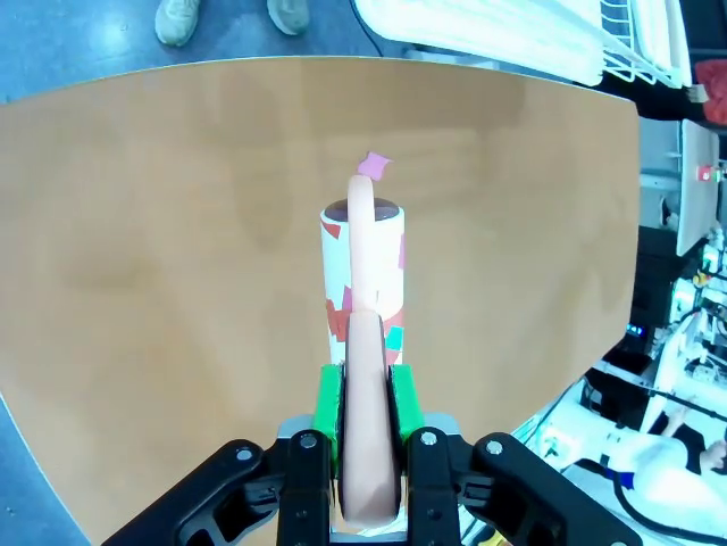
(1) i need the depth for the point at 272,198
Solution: The point at 272,198 sits about 13.9 in away.
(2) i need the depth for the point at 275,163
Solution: The point at 275,163 sits about 13.6 in away.
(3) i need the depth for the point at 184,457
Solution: The point at 184,457 sits about 13.8 in away.
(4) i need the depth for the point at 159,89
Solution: The point at 159,89 sits about 10.9 in away.
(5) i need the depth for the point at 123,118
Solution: The point at 123,118 sits about 10.5 in away.
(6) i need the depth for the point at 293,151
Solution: The point at 293,151 sits about 13.9 in away.
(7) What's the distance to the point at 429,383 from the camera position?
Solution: Roughly 20.4 in from the viewpoint.
